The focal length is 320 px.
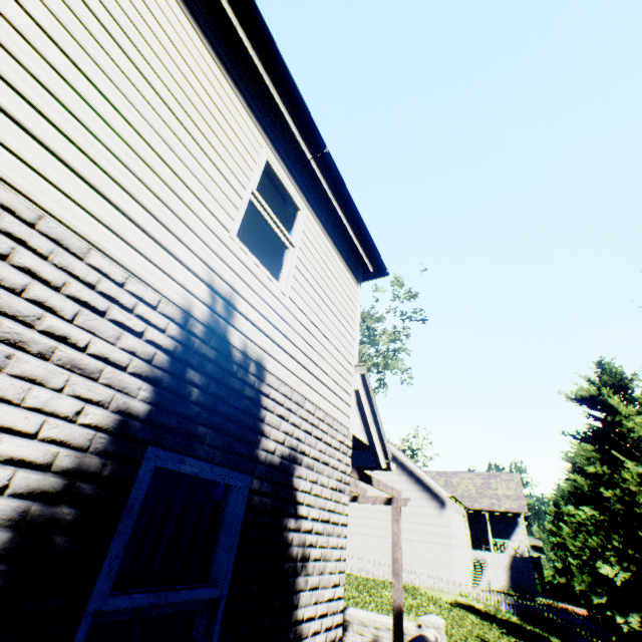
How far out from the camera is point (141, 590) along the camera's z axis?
2191 millimetres

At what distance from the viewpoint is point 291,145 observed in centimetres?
456

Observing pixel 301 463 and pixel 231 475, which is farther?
pixel 301 463

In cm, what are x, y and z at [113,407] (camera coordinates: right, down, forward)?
(-121, 51, 187)

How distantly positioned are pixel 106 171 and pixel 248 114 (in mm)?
2258

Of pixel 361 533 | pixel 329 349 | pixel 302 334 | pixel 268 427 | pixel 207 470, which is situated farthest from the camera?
pixel 361 533

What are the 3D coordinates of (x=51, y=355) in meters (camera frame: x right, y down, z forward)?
(-1.39, 0.18, 1.65)

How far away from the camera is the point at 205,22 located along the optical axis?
333 cm

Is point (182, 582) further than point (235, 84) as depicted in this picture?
No

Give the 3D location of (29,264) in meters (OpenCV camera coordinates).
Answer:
(-1.49, -0.29, 1.64)

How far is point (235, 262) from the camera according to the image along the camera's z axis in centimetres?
307

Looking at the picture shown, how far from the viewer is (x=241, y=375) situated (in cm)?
287

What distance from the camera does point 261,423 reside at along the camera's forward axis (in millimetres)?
2988

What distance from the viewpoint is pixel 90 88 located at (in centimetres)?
210

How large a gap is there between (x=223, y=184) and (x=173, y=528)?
2.96 metres

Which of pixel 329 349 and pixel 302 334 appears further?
pixel 329 349

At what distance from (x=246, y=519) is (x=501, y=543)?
37942 mm

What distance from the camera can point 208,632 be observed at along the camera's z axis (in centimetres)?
219

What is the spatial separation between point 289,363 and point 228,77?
3215 mm

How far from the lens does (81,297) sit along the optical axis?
183cm

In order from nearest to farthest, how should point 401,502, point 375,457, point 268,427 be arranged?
point 268,427
point 375,457
point 401,502

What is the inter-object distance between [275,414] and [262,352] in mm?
633

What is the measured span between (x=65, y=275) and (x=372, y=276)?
5488 millimetres
